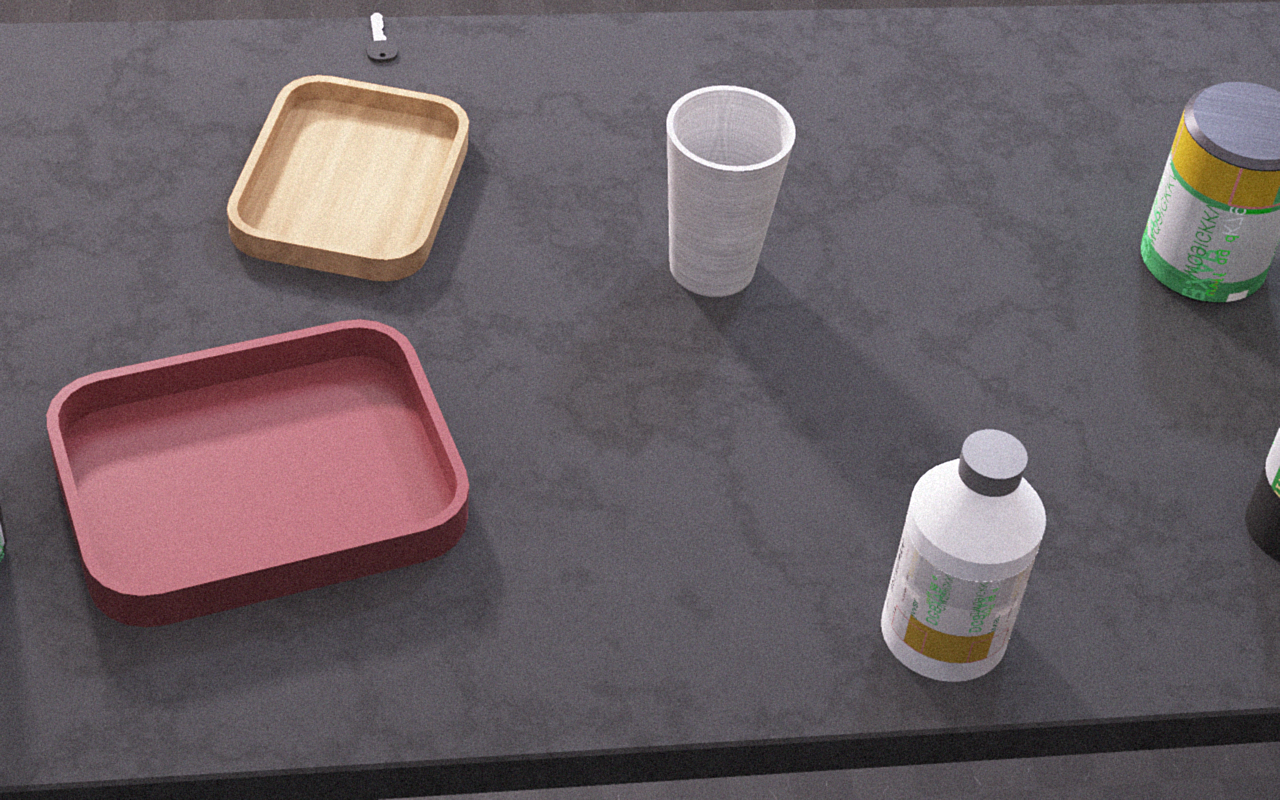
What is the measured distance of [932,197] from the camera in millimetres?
1366

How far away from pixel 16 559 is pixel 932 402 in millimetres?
490

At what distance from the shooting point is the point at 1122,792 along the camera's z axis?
2197 millimetres

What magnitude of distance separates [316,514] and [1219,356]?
1.692ft

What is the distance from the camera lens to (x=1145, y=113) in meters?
1.435

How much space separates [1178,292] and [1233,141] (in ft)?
0.347

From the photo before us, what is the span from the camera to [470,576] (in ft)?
3.760

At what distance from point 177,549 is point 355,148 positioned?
314 millimetres

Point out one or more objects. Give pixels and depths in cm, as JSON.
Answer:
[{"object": "can", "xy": [1219, 196], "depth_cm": 126.2}, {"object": "tray", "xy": [349, 178], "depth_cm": 133.4}]

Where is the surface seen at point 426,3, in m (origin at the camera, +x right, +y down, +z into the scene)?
(-0.274, -0.509, 2.939)

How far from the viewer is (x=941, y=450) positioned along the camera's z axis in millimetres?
1228

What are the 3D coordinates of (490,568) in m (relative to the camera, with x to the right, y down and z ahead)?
(-0.075, 0.085, 1.151)

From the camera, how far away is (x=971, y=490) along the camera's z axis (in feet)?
3.451

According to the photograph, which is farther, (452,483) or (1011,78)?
(1011,78)

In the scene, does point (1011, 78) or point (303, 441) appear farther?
point (1011, 78)

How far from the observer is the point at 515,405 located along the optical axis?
1.227m

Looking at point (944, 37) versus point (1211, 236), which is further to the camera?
point (944, 37)

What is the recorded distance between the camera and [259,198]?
4.321 ft
